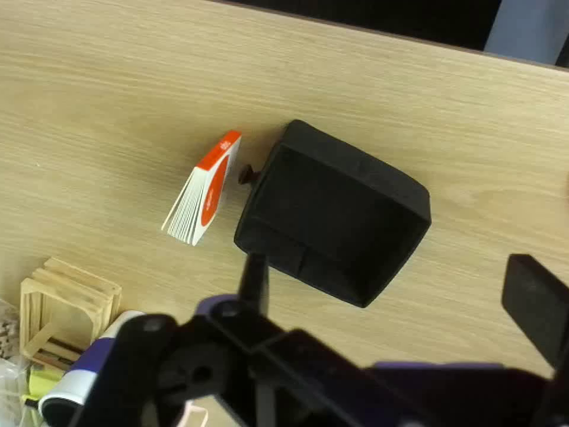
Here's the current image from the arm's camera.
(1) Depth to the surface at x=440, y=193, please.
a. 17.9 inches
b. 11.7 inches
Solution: a
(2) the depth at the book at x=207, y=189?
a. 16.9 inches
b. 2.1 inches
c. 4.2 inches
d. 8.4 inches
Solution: a
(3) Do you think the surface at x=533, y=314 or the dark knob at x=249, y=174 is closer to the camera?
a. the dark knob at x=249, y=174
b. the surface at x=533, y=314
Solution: b
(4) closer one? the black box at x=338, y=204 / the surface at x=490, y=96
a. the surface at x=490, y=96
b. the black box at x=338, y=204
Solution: a
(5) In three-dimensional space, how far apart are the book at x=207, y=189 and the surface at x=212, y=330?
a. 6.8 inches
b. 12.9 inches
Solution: b
